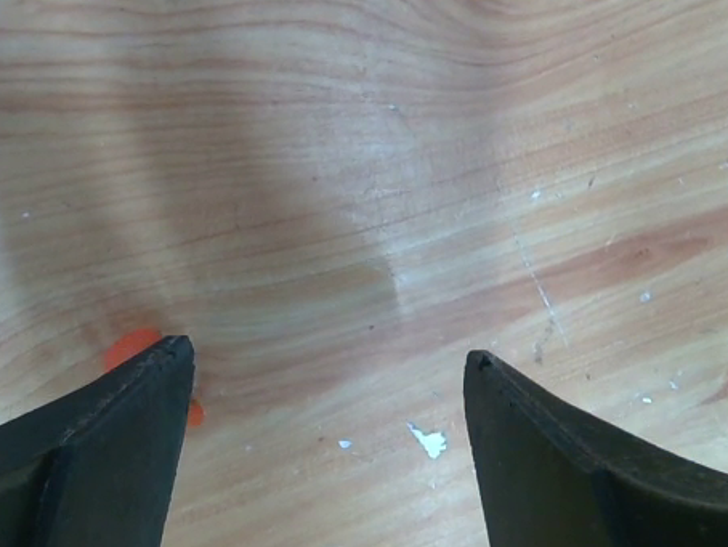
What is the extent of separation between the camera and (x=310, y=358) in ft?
0.559

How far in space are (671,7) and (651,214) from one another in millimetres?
57

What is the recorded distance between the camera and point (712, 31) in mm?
174

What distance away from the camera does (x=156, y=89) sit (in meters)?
0.134

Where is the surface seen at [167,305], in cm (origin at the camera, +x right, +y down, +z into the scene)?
(-4.9, 0.8, 15.2)

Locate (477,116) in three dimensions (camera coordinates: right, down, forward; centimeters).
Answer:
(2.8, -4.0, 16.1)

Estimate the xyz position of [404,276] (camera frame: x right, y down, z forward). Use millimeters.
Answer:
(11, 1, 171)

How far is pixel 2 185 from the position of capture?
13.1 centimetres

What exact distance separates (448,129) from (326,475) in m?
0.105

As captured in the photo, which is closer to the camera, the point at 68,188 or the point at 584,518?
the point at 584,518

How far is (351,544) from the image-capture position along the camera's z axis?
0.654 ft

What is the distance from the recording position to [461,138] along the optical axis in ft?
0.530

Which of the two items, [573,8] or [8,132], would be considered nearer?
[8,132]

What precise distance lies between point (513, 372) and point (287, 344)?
6.5 centimetres

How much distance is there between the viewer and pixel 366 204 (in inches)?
6.29

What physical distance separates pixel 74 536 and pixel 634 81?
0.168 meters

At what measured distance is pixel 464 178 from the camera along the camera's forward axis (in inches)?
6.54

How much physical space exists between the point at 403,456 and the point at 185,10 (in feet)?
0.451

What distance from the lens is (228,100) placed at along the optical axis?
14.0 centimetres

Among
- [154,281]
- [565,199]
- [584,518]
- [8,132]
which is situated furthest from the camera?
[565,199]

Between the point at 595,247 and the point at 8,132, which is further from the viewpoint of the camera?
the point at 595,247

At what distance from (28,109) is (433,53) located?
0.304ft

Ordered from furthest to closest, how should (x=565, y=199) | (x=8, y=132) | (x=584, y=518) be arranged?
(x=565, y=199)
(x=8, y=132)
(x=584, y=518)
